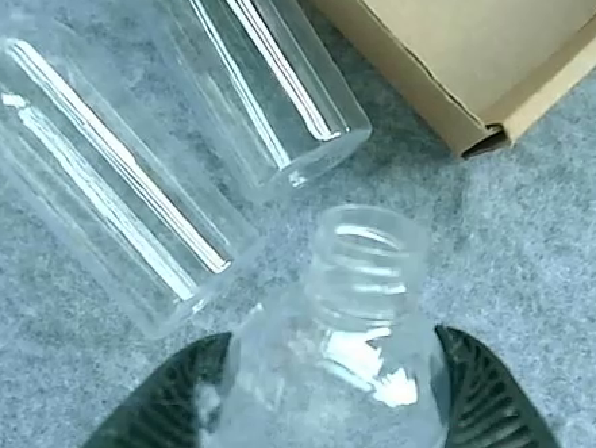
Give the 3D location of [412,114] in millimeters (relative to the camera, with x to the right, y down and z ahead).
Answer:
(38, -36, 198)

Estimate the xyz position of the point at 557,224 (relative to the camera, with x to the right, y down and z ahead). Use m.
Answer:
(0.086, 0.000, 0.196)

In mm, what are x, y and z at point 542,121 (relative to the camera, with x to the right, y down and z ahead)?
(81, -34, 198)

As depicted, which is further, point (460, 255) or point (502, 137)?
point (460, 255)

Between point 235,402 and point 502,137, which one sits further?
point 502,137

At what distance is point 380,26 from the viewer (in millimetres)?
159

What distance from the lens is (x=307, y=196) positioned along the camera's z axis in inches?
7.74

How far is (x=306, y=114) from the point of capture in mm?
166

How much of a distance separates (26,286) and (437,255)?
0.422 ft

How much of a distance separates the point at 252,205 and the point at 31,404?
9.0 cm

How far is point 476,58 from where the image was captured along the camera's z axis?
19.7 centimetres

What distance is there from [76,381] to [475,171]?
14.2 cm

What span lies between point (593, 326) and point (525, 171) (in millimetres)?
56

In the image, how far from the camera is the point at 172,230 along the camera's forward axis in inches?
7.72

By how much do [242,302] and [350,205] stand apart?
0.046 metres

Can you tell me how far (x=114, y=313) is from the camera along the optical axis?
0.195 meters

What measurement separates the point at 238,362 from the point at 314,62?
94 millimetres

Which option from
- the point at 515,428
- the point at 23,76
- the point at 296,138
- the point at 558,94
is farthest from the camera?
the point at 23,76

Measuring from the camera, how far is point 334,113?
0.546 feet

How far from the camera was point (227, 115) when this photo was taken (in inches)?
7.54

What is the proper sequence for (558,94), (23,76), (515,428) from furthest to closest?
(23,76) → (558,94) → (515,428)

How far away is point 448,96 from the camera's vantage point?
0.157m

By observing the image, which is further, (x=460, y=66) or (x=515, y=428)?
(x=460, y=66)
